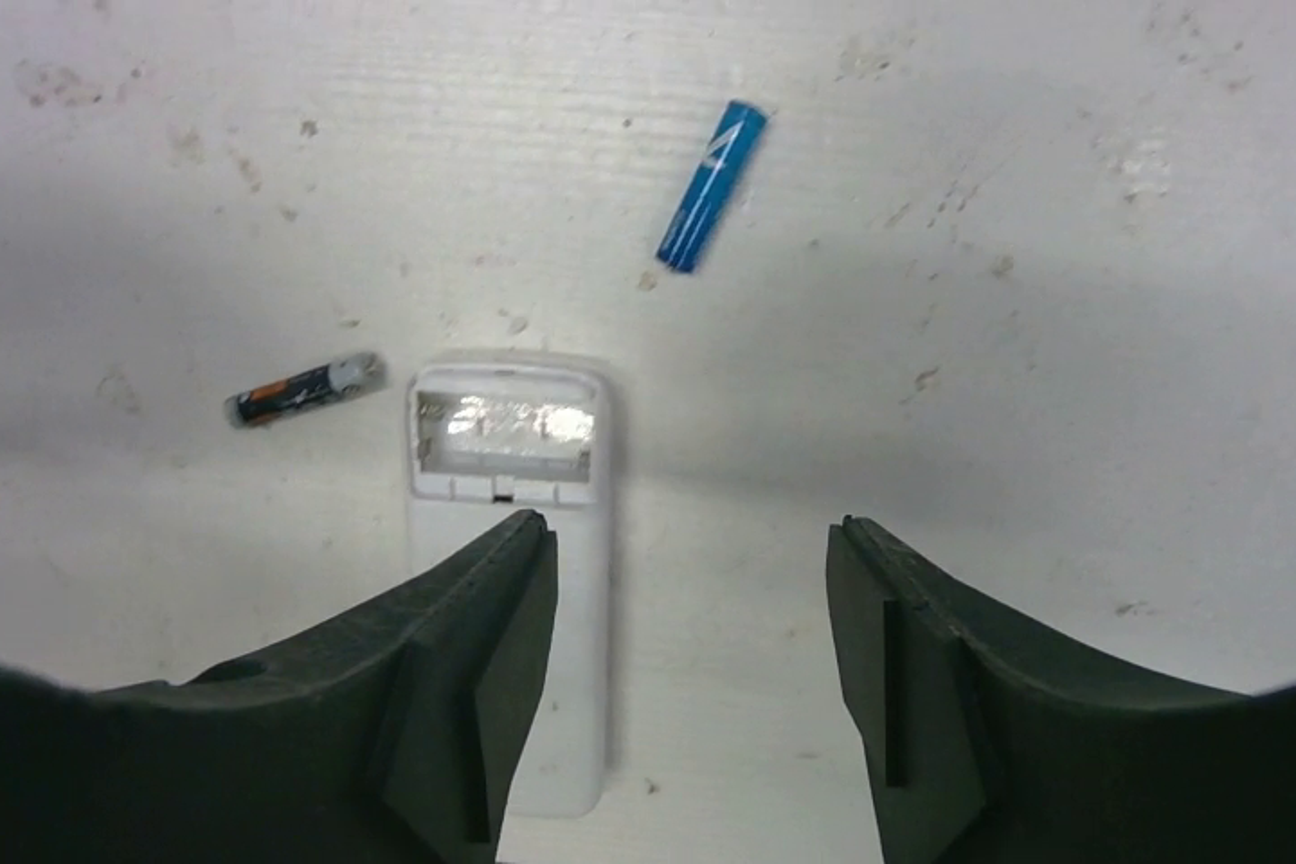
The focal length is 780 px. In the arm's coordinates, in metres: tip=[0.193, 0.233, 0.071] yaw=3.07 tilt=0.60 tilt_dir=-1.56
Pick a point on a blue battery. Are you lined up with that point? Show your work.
Blue battery: pixel (740, 126)
Going straight down, the gripper lands at: (706, 432)
Error right in the picture ~ 0.008 m
Error up in the picture ~ 0.078 m
Picture right, in the arm's axes = (cos(yaw), sin(yaw)) = (cos(3.07), sin(3.07)) = (-0.997, 0.072)
Picture up, in the arm's axes = (-sin(yaw), cos(yaw)) = (-0.072, -0.997)
Move = error right * picture right + error up * picture up = 0.008 * (-0.997, 0.072) + 0.078 * (-0.072, -0.997) = (-0.014, -0.077) m
Target = tip + move = (0.193, 0.233) + (-0.014, -0.077) = (0.179, 0.156) m
Distance to move = sqrt((-0.014)**2 + (-0.077)**2) = 0.078 m
Lined up (within 0.02 m)? 0.078 >= 0.02, so no
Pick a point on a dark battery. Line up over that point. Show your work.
Dark battery: pixel (353, 377)
Going straight down, the gripper lands at: (706, 432)
Error right in the picture ~ -0.092 m
Error up in the picture ~ 0.016 m
Picture right, in the arm's axes = (cos(yaw), sin(yaw)) = (cos(3.07), sin(3.07)) = (-0.997, 0.072)
Picture up, in the arm's axes = (-sin(yaw), cos(yaw)) = (-0.072, -0.997)
Move = error right * picture right + error up * picture up = -0.092 * (-0.997, 0.072) + 0.016 * (-0.072, -0.997) = (0.091, -0.023) m
Target = tip + move = (0.193, 0.233) + (0.091, -0.023) = (0.284, 0.210) m
Distance to move = sqrt(0.091**2 + (-0.023)**2) = 0.094 m
Lined up already (within 0.02 m)? 0.094 >= 0.02, so no
